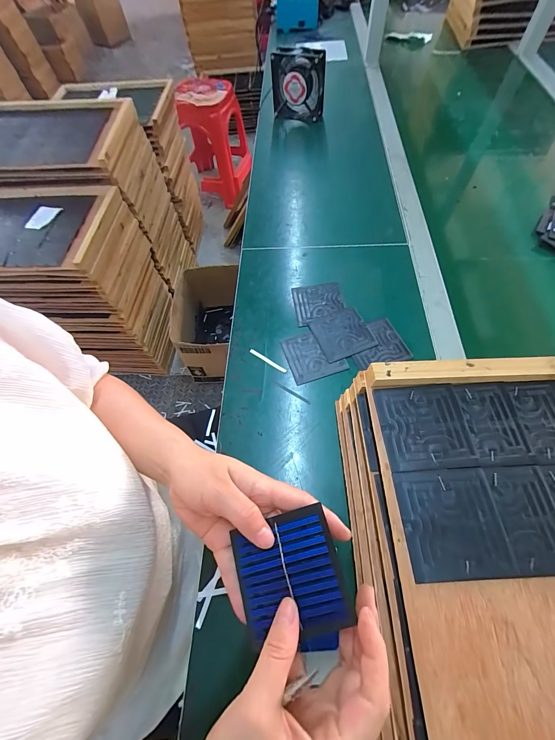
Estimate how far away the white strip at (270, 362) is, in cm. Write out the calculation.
Edges: (249, 350), (286, 373)
Physical size: about 6.4 cm
Size in pixels = sqrt((286 - 249)^2 + (373 - 350)^2) = 44 px
Focal length: about 300 px
Depth = focal length * physical size / size in pixels = 300 * 6.4 / 44 = 43.6 cm
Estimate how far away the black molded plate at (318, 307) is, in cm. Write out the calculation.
Edges: (294, 309), (342, 297)
Physical size: about 8.0 cm
Size in pixels = sqrt((342 - 294)^2 + (309 - 297)^2) = 49 px
Depth = focal length * physical size / size in pixels = 300 * 8.0 / 49 = 49.0 cm
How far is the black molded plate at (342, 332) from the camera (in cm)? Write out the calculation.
Edges: (317, 343), (365, 325)
Physical size: about 7.7 cm
Size in pixels = sqrt((365 - 317)^2 + (343 - 325)^2) = 51 px
Depth = focal length * physical size / size in pixels = 300 * 7.7 / 51 = 45.3 cm
